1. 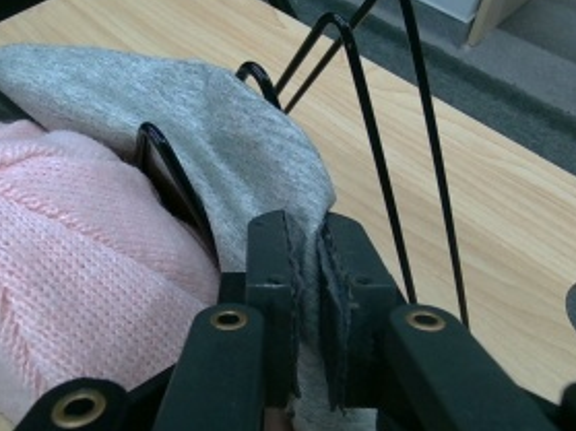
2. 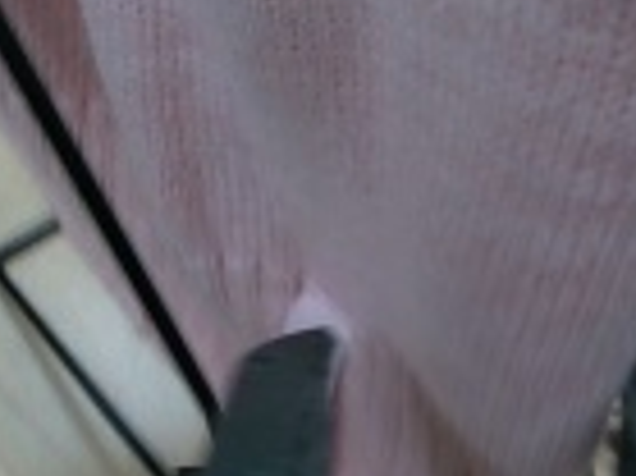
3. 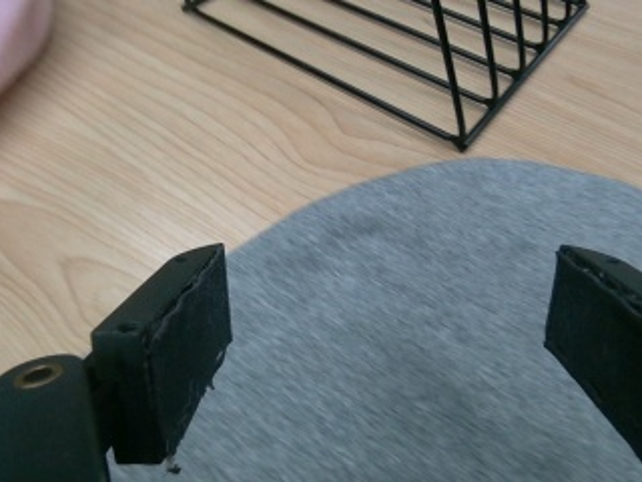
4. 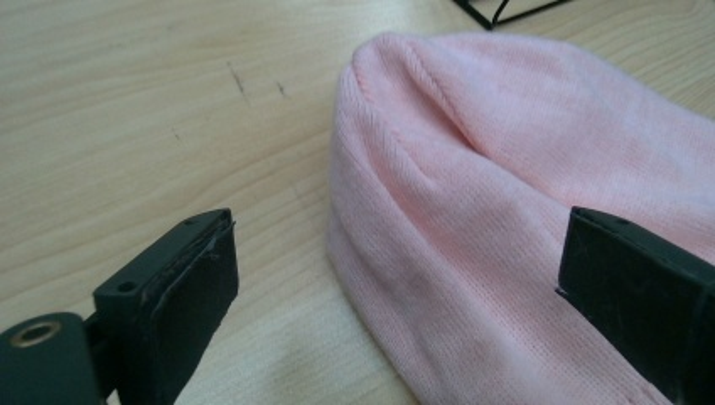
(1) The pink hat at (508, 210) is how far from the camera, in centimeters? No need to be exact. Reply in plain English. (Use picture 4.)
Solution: 12 cm or so.
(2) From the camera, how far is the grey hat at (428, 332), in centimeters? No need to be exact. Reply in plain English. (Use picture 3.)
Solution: Its depth is about 15 cm.
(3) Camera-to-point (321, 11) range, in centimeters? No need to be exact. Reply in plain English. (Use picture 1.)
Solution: Somewhere near 146 cm.
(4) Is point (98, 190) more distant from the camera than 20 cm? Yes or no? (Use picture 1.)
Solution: no
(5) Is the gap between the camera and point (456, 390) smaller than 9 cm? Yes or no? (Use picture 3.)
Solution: no
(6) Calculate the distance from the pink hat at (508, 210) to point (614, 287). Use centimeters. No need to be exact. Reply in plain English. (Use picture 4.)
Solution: The distance is about 5 cm.
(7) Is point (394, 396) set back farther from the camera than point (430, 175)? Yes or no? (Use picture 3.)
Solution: no
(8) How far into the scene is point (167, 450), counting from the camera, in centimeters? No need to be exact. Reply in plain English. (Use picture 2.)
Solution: I'd say 26 cm.
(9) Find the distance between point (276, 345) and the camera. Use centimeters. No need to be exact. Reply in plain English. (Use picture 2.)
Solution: Roughly 11 cm from the viewpoint.
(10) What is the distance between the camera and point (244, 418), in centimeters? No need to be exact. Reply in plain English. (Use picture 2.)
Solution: The camera is 9 cm from point (244, 418).
